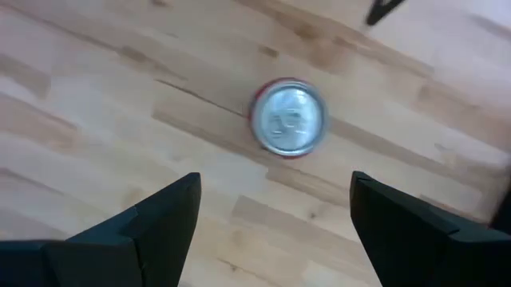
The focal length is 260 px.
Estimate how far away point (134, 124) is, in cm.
31.3
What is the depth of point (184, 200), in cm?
8.3
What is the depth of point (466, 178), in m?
0.316
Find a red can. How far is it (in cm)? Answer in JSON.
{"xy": [288, 117], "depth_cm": 19.0}
